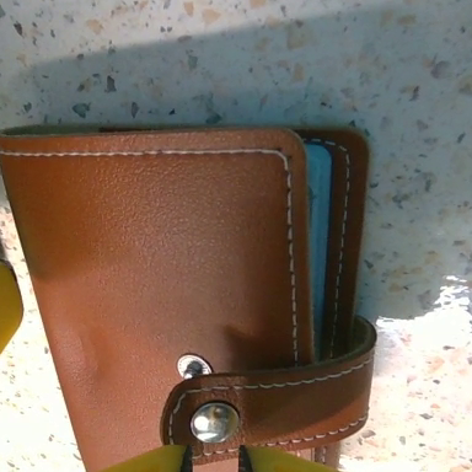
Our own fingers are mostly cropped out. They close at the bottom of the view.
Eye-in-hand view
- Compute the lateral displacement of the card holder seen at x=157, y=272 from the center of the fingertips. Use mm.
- left: 12 mm
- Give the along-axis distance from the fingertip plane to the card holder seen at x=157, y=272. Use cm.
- roughly 2.1 cm
